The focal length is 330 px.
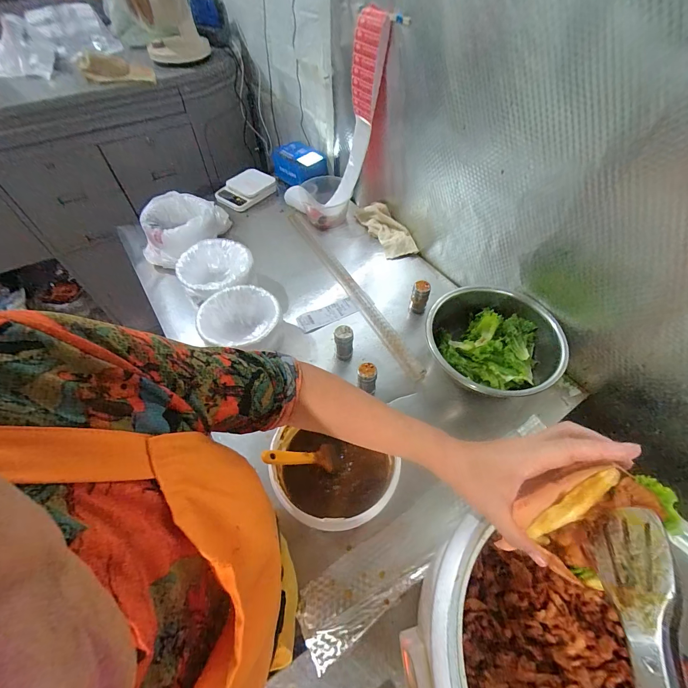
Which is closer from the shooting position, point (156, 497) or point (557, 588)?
point (156, 497)

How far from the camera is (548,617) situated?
0.401m

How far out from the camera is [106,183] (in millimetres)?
1310

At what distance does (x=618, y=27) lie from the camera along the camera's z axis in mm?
426

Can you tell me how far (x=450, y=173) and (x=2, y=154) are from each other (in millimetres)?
1537

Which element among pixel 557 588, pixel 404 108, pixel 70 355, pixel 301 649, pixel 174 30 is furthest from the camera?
pixel 174 30

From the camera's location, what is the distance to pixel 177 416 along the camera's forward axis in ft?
0.827

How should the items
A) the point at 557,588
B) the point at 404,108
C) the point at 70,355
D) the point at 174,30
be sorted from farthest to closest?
the point at 174,30 → the point at 404,108 → the point at 557,588 → the point at 70,355

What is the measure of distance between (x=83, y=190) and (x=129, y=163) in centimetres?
21.9

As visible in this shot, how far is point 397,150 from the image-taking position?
921 millimetres

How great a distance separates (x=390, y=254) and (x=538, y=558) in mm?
822

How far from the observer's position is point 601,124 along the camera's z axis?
1.618 ft

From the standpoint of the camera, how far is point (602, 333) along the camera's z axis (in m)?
0.650

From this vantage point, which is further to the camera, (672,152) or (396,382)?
(396,382)

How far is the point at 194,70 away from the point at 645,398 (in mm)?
1835

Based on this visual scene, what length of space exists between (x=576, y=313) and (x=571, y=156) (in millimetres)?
300

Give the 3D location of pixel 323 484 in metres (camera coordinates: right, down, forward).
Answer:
(-0.033, 0.226, 0.530)

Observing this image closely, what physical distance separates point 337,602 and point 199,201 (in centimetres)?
106.0

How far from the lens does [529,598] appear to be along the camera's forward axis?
16.33 inches

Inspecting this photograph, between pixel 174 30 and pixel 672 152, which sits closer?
pixel 672 152

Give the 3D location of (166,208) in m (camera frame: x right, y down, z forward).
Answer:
(-0.535, -0.410, 0.996)

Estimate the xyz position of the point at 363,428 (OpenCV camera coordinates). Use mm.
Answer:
(22, 95, 373)

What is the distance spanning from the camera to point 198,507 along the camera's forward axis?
0.786 feet
